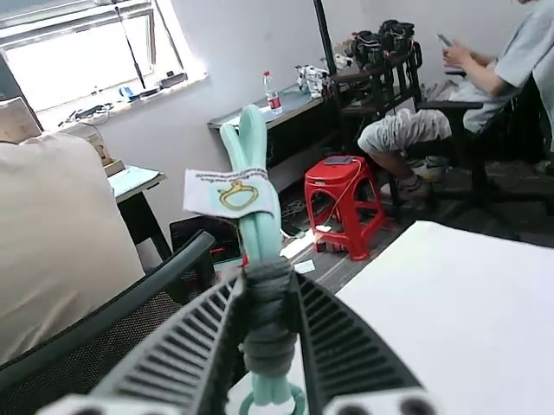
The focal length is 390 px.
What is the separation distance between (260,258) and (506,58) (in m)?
1.74

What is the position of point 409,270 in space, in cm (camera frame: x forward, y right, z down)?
(63.7, 21.5, 10.0)

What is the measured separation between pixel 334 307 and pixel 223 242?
1.48 metres

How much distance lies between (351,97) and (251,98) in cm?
79.9

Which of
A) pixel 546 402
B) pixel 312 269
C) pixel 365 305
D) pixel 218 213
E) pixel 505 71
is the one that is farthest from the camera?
pixel 312 269

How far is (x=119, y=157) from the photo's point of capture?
7.403 feet

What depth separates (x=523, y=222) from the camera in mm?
1813

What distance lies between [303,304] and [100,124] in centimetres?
235.0

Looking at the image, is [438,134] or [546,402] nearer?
[546,402]

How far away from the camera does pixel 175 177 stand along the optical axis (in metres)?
2.46

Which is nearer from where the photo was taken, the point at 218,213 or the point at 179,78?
the point at 218,213

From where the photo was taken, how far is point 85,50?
2.07 metres

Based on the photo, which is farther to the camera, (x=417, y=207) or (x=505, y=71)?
(x=417, y=207)

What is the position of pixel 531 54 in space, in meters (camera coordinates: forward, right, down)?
(1.427, 0.929, -0.568)

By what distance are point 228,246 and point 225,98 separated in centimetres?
132.4

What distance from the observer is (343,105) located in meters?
2.14

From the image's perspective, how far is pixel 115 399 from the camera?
3.15 inches

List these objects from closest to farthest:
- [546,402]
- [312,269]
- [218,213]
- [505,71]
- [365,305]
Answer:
1. [218,213]
2. [546,402]
3. [365,305]
4. [505,71]
5. [312,269]

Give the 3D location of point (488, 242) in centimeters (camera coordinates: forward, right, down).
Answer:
(63.6, 34.2, 5.4)

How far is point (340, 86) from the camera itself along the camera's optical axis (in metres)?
2.11

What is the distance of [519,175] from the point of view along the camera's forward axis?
2063mm

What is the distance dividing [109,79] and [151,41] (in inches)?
12.57

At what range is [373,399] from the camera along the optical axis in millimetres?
82
